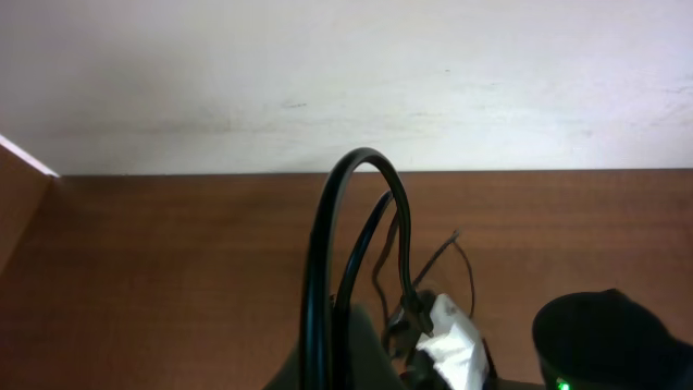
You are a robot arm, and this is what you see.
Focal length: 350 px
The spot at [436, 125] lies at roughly 22in from the camera.
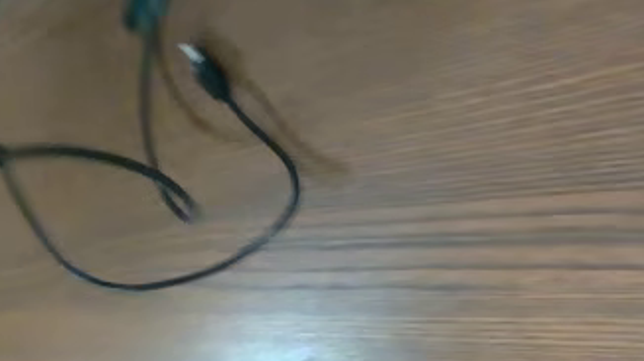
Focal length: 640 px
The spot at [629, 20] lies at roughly 8in from the camera.
